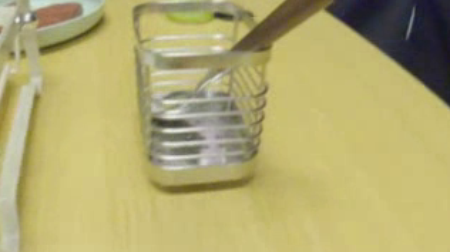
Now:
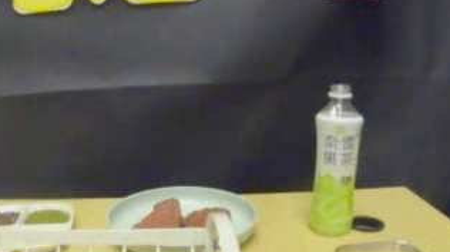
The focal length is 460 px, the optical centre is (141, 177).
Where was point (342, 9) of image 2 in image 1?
out of view
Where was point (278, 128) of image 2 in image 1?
out of view
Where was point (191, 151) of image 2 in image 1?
out of view
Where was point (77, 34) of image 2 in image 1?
out of view
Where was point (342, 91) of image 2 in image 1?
out of view
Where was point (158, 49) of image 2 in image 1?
out of view
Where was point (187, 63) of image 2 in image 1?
out of view
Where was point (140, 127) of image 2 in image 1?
out of view
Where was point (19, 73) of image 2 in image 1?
out of view
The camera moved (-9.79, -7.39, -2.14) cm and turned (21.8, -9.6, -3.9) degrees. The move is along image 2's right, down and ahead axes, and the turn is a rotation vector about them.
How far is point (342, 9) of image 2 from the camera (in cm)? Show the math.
In image 1: out of view, so can't triangulate
Estimated depth: about 72.7 cm
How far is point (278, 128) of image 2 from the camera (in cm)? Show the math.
In image 1: out of view, so can't triangulate
Estimated depth: about 79.5 cm
